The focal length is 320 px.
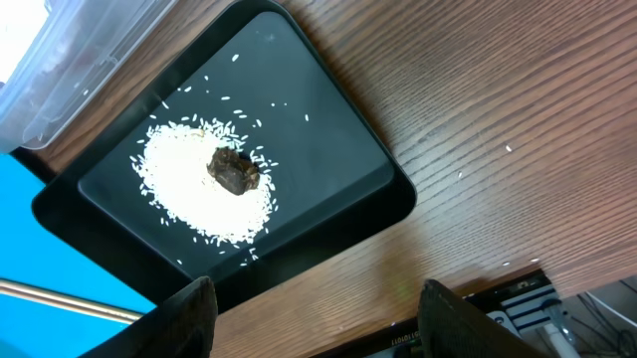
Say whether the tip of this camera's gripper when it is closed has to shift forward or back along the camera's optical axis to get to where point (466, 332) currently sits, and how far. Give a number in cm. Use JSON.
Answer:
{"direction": "back", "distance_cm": 2.8}

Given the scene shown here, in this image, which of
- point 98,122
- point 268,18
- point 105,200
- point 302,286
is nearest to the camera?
point 268,18

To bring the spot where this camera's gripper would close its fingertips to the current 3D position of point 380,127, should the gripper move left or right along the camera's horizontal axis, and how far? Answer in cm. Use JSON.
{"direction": "right", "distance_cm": 5.2}

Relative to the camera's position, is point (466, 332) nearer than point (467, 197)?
Yes

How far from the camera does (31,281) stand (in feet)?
1.207

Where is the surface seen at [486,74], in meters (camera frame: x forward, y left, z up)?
(0.231, -0.123, 0.075)

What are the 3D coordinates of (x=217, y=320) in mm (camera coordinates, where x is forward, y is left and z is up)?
(392, 120, -175)

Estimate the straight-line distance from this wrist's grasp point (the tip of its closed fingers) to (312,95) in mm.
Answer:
177

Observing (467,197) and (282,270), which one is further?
(282,270)

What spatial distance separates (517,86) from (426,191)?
0.106 meters

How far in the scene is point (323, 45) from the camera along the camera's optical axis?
0.226 m

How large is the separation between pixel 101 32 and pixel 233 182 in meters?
0.134

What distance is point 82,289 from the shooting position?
14.58 inches

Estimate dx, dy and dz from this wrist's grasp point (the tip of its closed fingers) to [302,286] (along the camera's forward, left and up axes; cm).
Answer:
(25.9, 1.5, -8.5)

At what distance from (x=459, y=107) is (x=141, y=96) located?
9.53 inches

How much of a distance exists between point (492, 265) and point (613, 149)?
0.143 m

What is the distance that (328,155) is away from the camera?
0.880 feet

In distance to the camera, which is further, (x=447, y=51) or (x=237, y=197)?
(x=237, y=197)

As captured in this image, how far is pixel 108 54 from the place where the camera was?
22.8 centimetres

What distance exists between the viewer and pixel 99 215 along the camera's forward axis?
30.7 centimetres

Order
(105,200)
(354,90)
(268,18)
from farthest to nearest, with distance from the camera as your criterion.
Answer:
(105,200), (354,90), (268,18)

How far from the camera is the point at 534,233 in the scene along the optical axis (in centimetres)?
30.0

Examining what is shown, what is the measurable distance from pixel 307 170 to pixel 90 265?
0.882 feet

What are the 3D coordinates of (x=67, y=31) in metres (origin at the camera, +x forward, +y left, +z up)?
(0.142, 0.110, 0.065)

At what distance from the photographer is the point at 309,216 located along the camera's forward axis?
11.88 inches

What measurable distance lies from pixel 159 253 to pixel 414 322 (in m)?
0.280

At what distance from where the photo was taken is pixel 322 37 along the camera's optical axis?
0.733ft
